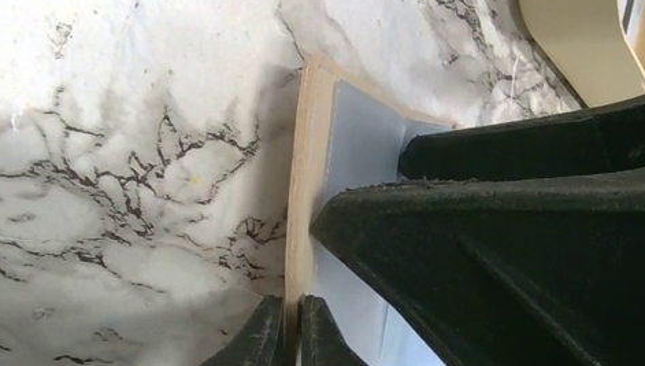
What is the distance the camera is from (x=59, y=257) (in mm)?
120

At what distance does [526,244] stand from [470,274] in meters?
0.01

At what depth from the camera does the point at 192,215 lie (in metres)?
0.14

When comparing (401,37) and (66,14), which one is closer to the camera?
(66,14)

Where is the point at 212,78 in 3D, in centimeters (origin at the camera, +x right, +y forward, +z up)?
(-2.6, 14.5, 2.5)

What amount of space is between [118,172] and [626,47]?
0.695 ft

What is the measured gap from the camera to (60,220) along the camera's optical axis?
120 millimetres

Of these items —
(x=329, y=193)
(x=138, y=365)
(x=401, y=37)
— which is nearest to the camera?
(x=138, y=365)

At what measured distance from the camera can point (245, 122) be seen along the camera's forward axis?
0.508 ft

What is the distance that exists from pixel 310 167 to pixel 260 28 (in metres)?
0.04

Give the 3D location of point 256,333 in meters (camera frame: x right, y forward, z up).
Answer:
(-0.013, 0.111, -0.029)

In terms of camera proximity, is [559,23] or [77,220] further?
[559,23]

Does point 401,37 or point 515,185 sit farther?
point 401,37

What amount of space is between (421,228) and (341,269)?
55mm

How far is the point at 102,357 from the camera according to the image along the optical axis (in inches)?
5.11

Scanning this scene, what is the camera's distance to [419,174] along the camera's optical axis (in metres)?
0.20

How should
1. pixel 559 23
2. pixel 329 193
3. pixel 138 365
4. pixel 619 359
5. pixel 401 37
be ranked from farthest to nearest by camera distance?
pixel 559 23, pixel 401 37, pixel 329 193, pixel 138 365, pixel 619 359

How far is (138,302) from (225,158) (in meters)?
0.04

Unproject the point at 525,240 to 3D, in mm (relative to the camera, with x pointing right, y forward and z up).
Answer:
(42, 121, -12)

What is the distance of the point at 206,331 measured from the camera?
0.15 m

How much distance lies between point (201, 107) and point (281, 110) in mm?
27

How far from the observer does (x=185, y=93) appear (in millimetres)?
139

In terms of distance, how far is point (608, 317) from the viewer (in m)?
0.12
